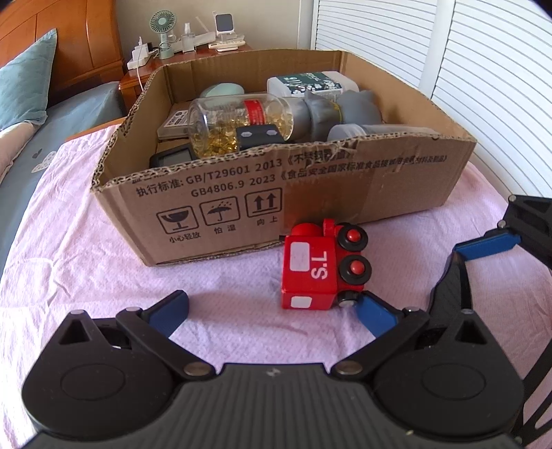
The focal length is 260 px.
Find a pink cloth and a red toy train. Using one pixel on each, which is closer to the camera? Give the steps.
Pink cloth: at (69, 259), depth ≈ 16.3 cm
Red toy train: at (326, 271), depth ≈ 13.3 cm
Comparison: 13.3 < 16.3
Closer to the camera: red toy train
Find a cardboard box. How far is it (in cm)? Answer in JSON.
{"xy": [234, 203], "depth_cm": 13.3}
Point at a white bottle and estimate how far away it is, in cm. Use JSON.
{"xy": [188, 36], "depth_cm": 71.8}
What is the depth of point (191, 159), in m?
0.193
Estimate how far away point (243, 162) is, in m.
0.113
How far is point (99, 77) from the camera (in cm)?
67.0
